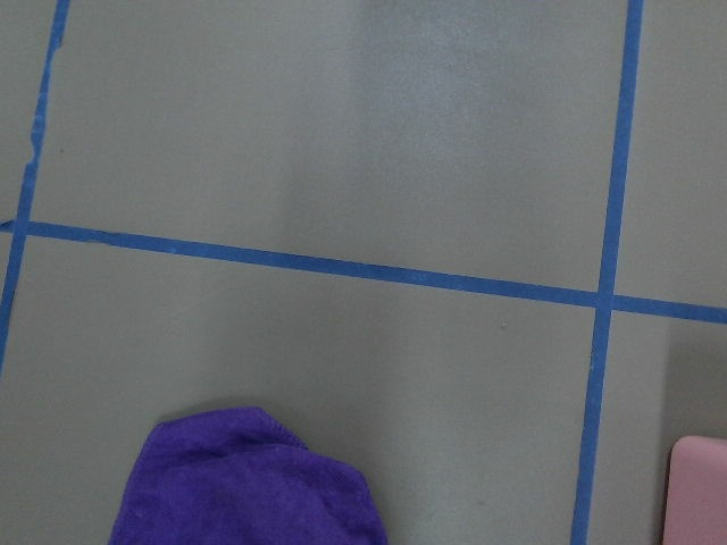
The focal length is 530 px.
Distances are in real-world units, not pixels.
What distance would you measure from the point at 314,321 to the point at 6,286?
0.220 meters

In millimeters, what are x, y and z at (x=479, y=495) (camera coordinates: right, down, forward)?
(74, 145, 338)

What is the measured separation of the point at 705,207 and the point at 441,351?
19.6cm

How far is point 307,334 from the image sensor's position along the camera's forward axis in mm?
353

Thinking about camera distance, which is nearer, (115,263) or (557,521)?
(557,521)

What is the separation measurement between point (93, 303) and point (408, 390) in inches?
8.83

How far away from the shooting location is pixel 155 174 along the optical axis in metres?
0.367

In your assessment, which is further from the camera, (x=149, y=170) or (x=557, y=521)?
(x=149, y=170)

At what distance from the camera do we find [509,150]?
0.352 meters

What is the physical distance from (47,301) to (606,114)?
1.322 ft

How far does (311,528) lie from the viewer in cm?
30.9

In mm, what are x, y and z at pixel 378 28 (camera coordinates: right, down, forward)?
(10, -168, 364)

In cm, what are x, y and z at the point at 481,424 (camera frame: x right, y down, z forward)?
(7.5, 10.0, 34.1)

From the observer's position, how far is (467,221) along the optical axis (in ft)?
1.150

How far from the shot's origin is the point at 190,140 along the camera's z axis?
0.367 metres

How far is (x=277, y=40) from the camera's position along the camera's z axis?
368mm

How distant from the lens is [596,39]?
1.160 feet

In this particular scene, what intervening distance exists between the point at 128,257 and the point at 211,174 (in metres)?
0.081

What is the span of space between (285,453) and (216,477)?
44mm

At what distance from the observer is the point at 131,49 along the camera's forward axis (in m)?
0.375

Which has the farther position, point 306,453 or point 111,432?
point 111,432
